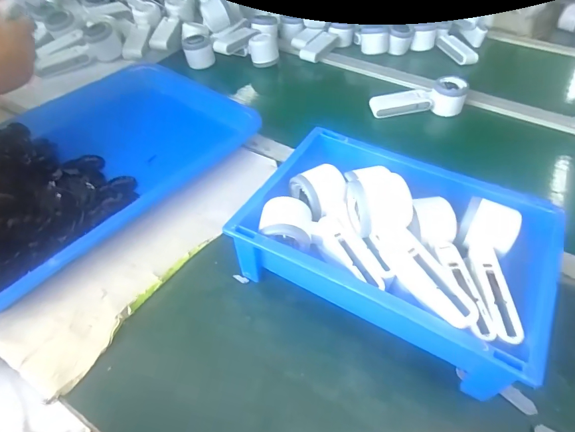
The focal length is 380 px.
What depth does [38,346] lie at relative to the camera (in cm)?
38.8

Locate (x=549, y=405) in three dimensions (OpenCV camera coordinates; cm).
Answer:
(24.4, 17.6, 35.8)

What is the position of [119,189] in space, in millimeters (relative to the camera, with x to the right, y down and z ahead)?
(-236, -37, 539)

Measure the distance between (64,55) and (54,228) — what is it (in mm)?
394

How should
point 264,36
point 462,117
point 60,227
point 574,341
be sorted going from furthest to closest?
point 264,36 → point 462,117 → point 60,227 → point 574,341

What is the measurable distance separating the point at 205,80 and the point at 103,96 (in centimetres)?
22.7

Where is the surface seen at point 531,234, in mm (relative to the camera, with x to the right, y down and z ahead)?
(263, 20, 415)

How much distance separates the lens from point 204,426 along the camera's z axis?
1.173 ft

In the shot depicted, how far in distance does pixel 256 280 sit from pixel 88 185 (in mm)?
275

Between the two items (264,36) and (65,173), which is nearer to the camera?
(65,173)

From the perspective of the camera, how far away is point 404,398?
14.43 inches

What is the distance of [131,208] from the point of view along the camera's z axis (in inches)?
18.72

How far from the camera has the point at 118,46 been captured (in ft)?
2.441

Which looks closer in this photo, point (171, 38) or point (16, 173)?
point (16, 173)

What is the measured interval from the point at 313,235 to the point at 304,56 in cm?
55.3

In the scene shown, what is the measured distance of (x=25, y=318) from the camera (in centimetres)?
40.2

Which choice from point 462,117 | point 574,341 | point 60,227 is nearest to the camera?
point 574,341

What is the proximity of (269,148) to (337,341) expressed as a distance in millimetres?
328

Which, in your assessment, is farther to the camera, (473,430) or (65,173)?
(65,173)

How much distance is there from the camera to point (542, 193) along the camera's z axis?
80.4 cm

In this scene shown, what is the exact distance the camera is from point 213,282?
0.452 m

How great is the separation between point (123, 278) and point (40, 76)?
1.476 ft

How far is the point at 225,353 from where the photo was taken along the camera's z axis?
403mm
